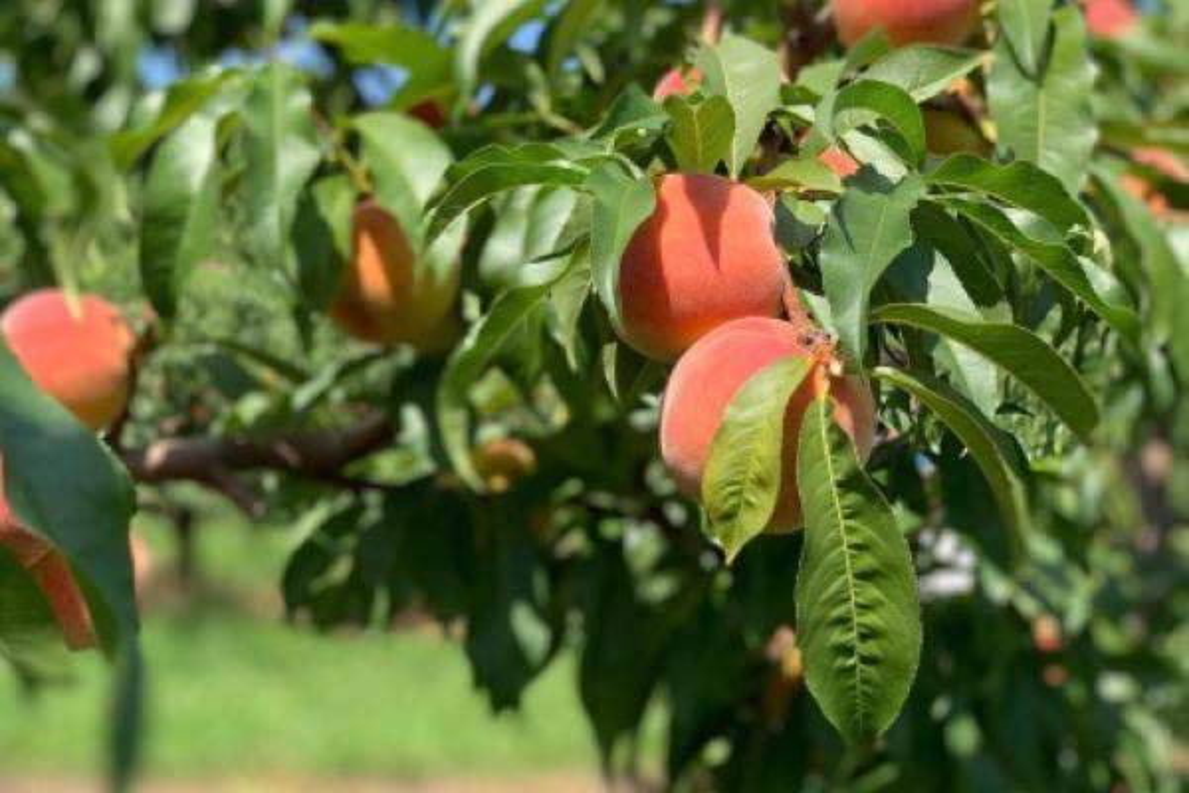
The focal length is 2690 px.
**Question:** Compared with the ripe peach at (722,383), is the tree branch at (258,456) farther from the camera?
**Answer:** yes

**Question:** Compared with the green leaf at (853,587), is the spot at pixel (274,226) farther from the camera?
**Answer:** yes

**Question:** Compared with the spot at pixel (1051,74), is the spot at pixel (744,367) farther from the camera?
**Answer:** no

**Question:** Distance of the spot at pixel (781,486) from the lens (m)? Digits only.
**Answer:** 0.892

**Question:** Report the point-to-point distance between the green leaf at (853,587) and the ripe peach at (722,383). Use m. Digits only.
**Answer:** 0.079

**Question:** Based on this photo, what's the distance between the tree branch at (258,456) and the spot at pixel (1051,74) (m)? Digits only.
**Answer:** 0.457

